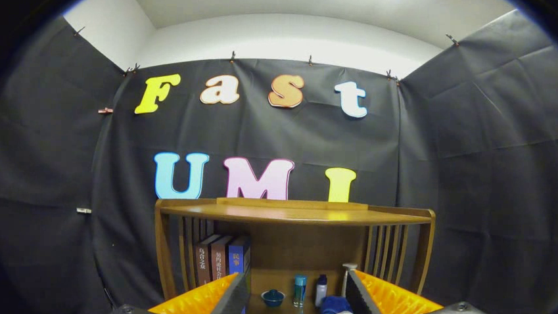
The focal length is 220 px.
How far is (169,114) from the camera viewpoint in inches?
45.64

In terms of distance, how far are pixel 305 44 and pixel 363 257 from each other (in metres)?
1.690

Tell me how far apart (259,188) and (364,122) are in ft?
2.416

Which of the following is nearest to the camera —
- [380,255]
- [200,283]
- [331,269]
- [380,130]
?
[200,283]

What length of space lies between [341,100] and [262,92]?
47.5 centimetres

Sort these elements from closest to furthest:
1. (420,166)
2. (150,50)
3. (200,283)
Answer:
(200,283) → (420,166) → (150,50)

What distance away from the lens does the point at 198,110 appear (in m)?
1.190

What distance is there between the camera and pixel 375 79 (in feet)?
4.448

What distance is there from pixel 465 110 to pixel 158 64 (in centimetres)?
205.0

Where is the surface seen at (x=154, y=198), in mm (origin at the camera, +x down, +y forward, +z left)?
(229, 1000, 673)

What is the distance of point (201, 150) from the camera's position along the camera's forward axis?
1.091 meters

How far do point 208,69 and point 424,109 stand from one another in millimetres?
1414

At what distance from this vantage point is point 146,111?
116.2 cm

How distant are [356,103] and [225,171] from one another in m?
0.895

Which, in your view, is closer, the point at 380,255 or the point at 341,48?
the point at 380,255

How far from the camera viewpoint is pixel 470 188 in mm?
642

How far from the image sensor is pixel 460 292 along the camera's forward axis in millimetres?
467

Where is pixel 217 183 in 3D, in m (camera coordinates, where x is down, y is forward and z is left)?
(0.143, 1.023, 0.306)

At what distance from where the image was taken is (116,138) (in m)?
1.049

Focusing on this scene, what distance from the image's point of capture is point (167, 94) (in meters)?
1.215

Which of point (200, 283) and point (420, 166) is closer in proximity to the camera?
point (200, 283)

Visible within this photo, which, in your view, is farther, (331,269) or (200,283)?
(331,269)

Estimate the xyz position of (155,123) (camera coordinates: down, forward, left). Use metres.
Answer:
(-0.252, 1.127, 0.737)
